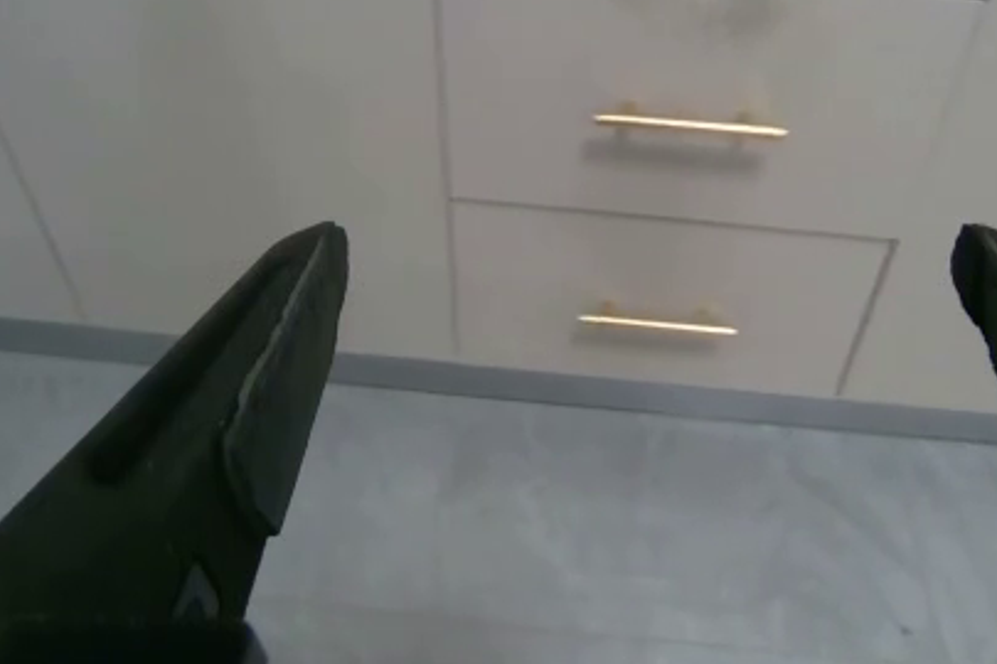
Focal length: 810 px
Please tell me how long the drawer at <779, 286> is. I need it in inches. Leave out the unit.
16.3
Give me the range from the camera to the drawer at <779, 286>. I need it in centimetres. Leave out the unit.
80.6
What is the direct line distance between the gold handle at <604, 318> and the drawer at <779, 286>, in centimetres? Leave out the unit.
18.1
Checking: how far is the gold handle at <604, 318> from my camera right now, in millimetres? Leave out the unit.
839
